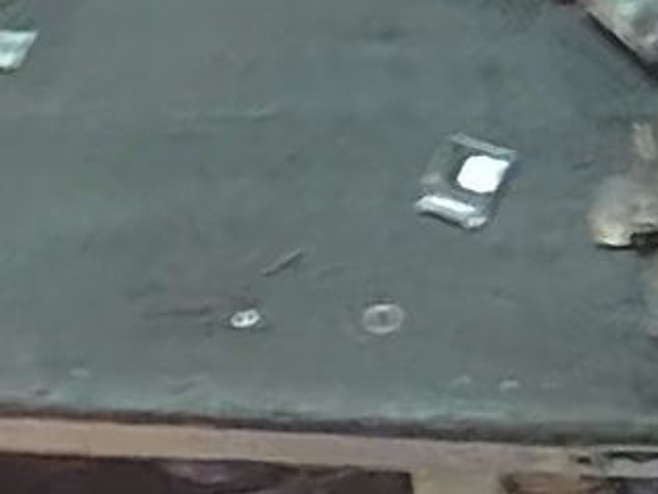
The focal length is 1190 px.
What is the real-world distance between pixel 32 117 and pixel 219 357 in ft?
1.053

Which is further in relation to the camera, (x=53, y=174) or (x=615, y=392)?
(x=53, y=174)

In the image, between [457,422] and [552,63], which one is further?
[552,63]

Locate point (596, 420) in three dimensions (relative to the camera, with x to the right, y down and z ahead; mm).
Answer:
(191, 123, 847)

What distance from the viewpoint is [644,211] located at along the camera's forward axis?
0.908 metres

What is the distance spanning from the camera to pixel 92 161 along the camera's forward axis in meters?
1.058

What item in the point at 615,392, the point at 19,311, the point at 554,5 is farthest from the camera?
the point at 554,5

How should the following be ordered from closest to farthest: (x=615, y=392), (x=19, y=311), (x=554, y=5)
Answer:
(x=615, y=392)
(x=19, y=311)
(x=554, y=5)

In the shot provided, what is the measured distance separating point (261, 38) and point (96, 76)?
159mm

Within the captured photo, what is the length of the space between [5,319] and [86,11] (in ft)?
1.179

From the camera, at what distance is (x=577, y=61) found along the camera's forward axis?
1038mm

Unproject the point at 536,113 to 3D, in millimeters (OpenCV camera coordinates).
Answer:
(178, -115, 1013)

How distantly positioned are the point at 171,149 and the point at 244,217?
0.107m

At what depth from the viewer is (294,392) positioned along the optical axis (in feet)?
2.940

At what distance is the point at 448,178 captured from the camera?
972 mm

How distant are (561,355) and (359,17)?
39.7 centimetres

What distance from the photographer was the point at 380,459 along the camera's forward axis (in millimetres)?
950

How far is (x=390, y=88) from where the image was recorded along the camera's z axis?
105.5 cm

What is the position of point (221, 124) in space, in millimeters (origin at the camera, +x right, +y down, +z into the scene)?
(-96, -110, 1065)

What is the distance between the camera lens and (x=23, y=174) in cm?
105.0

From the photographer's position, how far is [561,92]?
1.022 meters

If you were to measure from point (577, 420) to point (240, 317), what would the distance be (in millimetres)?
274
